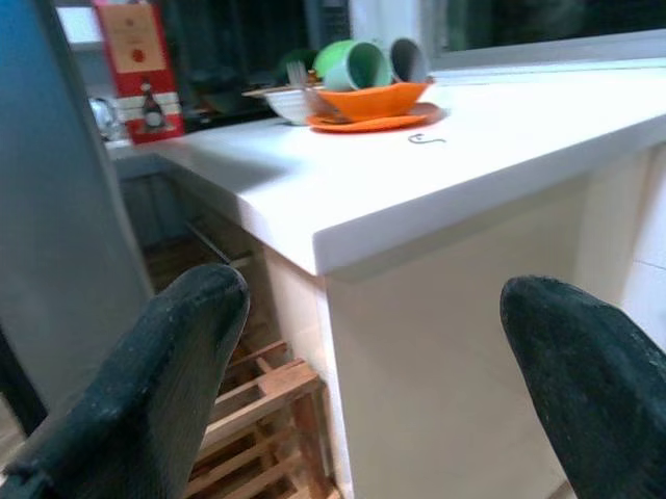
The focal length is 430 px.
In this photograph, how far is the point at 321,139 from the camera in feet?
2.005

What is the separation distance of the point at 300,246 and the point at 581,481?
0.254m

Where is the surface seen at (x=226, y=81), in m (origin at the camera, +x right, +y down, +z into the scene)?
(-0.235, -0.361, 0.900)

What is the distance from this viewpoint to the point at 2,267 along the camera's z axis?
0.247 metres

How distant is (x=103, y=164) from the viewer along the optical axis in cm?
26.5

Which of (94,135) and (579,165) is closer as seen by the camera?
(94,135)

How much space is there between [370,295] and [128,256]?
18.7cm

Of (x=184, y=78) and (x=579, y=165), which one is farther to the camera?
(x=184, y=78)

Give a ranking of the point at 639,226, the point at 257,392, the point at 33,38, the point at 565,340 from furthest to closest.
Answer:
the point at 639,226 > the point at 257,392 > the point at 33,38 > the point at 565,340

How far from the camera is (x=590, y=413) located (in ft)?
0.225

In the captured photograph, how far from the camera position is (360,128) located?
62.7 cm

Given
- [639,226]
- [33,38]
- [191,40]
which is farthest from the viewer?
[191,40]

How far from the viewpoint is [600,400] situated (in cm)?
6.6

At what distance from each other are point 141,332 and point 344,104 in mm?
627

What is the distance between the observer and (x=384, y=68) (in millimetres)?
620

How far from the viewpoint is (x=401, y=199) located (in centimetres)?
33.3

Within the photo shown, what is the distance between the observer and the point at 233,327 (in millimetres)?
95

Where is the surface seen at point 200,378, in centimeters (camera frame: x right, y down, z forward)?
(-2.5, 2.3, 7.6)

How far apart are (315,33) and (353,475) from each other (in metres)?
0.896

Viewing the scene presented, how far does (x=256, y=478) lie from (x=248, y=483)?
11mm

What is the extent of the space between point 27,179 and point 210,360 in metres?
0.230

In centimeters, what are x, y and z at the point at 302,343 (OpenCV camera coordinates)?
(-3.3, 9.1, 41.0)

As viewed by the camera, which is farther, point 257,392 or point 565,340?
point 257,392
